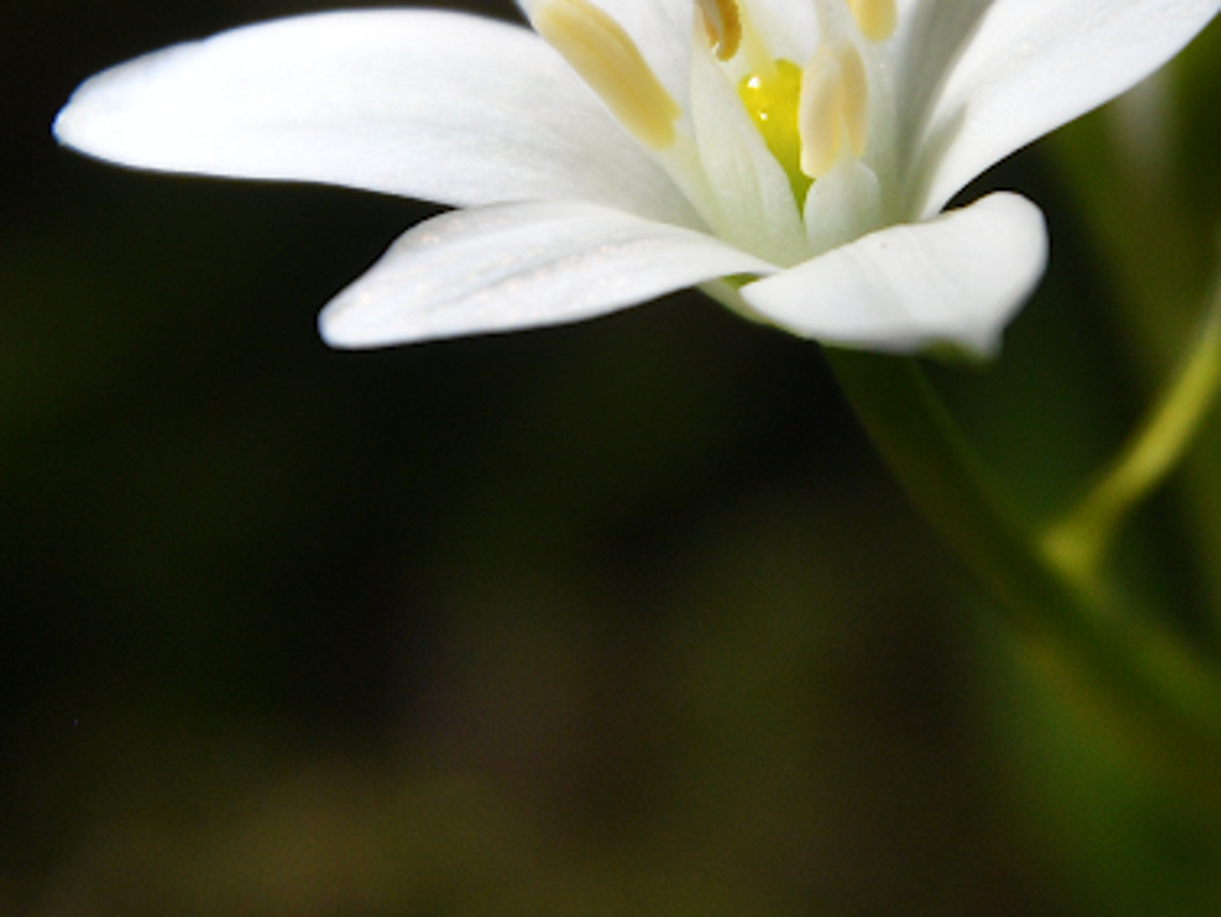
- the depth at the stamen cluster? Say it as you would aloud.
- Three inches.
